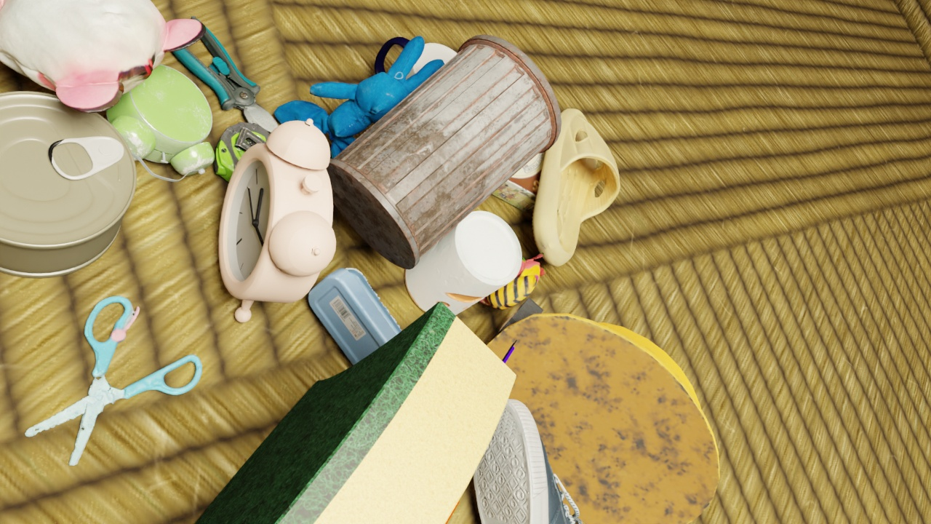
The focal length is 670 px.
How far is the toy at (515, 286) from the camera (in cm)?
73.4
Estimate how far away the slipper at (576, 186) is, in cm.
83.3
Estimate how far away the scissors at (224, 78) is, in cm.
67.4
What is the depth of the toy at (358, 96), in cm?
67.2
